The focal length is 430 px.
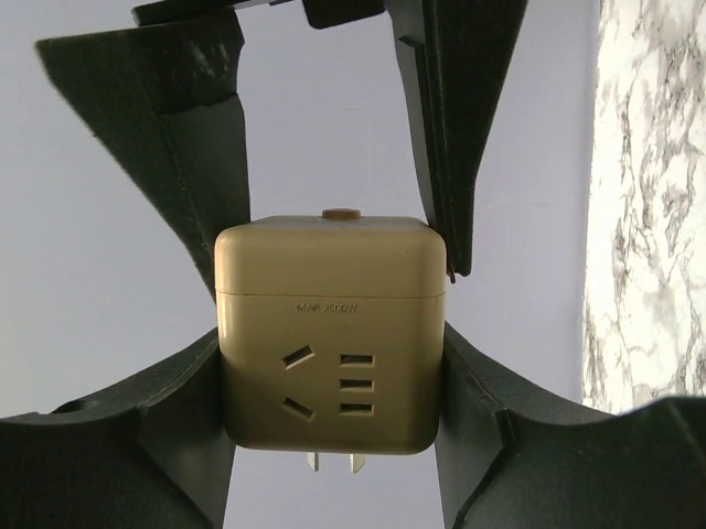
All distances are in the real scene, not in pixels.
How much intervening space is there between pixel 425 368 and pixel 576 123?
0.606 m

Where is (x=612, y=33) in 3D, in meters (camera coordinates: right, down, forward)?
(0.314, -0.290, 0.524)

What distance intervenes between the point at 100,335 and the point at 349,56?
534mm

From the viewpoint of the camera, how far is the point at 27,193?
0.602 m

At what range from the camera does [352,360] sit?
0.341 ft

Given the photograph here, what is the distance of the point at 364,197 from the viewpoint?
0.609 meters

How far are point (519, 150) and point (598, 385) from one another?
1.103ft

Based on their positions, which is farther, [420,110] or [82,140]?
[82,140]

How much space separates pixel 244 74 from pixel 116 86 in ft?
1.819

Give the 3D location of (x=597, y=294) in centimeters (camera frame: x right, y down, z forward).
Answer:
(32.2, 3.3, 57.4)

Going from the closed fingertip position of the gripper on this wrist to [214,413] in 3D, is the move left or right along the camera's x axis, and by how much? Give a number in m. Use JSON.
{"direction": "left", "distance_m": 0.028}

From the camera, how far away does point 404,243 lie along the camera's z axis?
0.329ft

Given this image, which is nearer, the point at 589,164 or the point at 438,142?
the point at 438,142

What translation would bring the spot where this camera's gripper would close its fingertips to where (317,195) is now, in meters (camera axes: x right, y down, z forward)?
(-0.049, -0.123, 0.461)

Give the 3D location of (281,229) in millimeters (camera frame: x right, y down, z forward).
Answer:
(-18, -10, 103)

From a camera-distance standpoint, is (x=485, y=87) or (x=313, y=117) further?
(x=313, y=117)

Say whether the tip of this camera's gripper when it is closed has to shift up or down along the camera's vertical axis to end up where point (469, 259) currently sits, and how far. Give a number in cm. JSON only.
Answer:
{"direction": "up", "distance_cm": 2.2}

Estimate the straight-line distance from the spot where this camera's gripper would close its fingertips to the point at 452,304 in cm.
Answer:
50.1

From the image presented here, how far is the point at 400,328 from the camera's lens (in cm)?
10.2

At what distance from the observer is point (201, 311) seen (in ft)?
2.037

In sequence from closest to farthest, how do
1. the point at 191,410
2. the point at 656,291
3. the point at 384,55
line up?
the point at 191,410, the point at 656,291, the point at 384,55

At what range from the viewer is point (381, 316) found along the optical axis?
101 millimetres

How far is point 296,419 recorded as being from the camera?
0.106 m

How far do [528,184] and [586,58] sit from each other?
0.182 meters

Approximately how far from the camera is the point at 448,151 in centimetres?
10.3

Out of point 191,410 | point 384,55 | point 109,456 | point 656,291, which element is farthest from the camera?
point 384,55

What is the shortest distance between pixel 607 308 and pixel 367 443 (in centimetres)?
54.5
